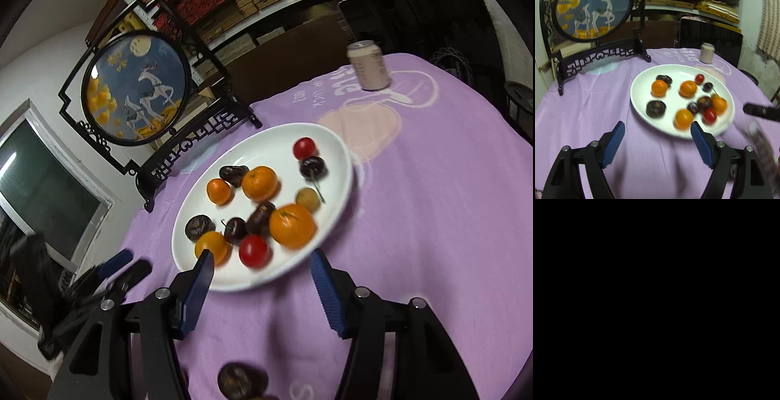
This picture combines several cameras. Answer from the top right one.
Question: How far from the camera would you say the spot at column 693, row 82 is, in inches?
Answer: roughly 10.3 in

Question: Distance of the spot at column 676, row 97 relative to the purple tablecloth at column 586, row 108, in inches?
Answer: roughly 9.0 in

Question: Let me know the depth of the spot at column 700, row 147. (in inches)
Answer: roughly 3.3 in

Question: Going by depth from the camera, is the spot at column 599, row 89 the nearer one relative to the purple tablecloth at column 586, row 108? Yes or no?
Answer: no

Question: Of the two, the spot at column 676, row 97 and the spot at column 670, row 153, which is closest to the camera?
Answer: the spot at column 670, row 153

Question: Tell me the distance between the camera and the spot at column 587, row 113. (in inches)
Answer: roughly 8.6 in

